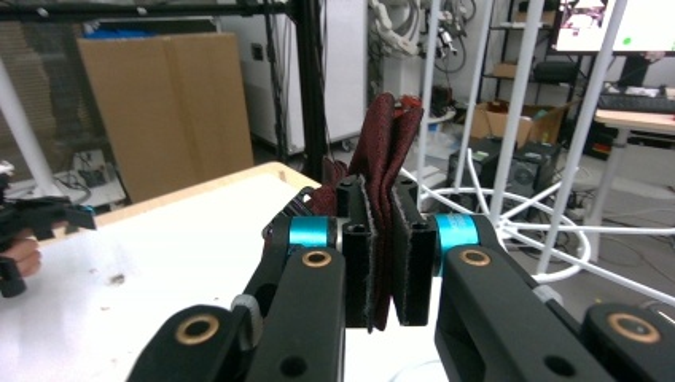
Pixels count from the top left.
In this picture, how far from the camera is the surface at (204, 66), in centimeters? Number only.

191.5

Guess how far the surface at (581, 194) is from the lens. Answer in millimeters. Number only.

1811

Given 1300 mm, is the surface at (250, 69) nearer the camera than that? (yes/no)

no

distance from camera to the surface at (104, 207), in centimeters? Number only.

184.4

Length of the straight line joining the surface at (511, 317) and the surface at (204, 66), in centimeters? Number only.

213.3

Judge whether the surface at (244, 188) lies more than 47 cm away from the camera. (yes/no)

yes

